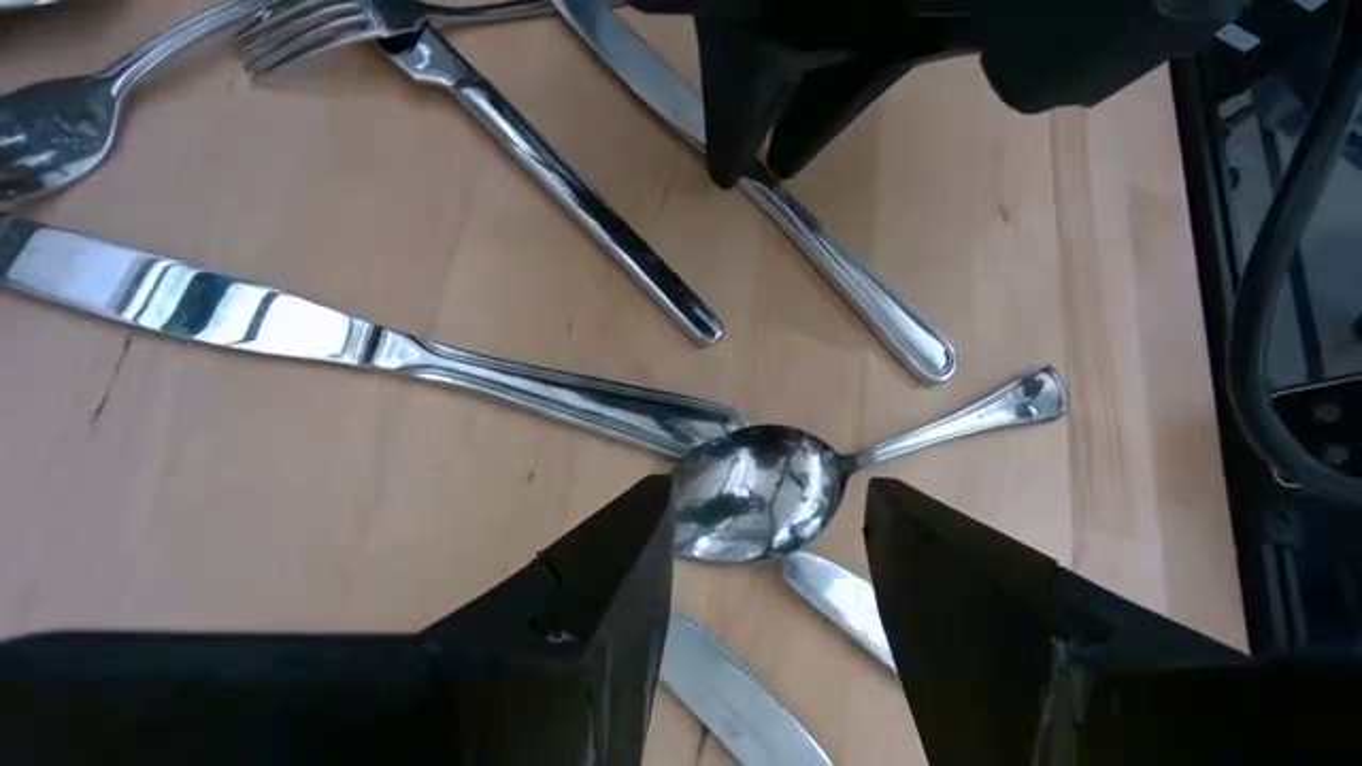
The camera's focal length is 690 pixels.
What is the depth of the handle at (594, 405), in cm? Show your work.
Physical size ≈ 9.9 cm
Edges: (375, 351), (718, 437)
Size in pixels = √((718 − 375)² + (437 − 351)²) = 354 px
Depth = focal length × physical size / size in pixels = 690 × 9.9 / 354 = 19.3 cm
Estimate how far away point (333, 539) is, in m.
0.17
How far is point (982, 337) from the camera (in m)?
0.27
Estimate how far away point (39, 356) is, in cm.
16.0
